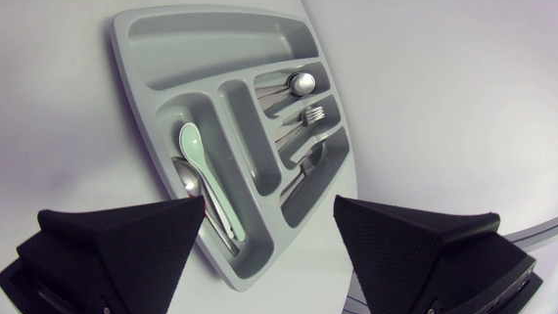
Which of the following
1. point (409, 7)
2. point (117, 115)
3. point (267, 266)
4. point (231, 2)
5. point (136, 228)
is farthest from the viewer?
point (409, 7)

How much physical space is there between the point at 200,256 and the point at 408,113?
0.626m

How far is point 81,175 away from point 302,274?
0.349 meters

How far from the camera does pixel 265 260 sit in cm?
22.5

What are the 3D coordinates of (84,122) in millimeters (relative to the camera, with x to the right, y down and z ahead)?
(-152, -24, 123)

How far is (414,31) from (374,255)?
2.037 ft

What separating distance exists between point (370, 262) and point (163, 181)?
0.498 ft

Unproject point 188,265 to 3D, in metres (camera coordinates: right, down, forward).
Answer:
(-0.086, 0.107, 0.185)

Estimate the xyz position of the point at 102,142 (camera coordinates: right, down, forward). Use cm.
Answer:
(-14.0, -0.9, 13.6)

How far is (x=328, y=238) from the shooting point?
0.437 metres

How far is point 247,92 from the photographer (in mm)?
225

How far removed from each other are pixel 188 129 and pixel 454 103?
2.167 ft

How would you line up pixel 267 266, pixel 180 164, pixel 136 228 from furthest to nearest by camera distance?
pixel 267 266, pixel 180 164, pixel 136 228

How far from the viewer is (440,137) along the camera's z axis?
1.768ft

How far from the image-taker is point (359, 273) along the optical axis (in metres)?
0.090

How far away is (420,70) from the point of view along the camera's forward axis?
0.492m

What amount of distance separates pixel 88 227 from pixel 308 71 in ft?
1.374

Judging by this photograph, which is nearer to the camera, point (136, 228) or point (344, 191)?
point (136, 228)

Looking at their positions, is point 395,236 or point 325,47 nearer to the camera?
point 395,236

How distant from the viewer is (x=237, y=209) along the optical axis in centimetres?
23.3

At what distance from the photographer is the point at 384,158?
66.2cm

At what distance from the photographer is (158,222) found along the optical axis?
0.070 meters

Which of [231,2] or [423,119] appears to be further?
[423,119]
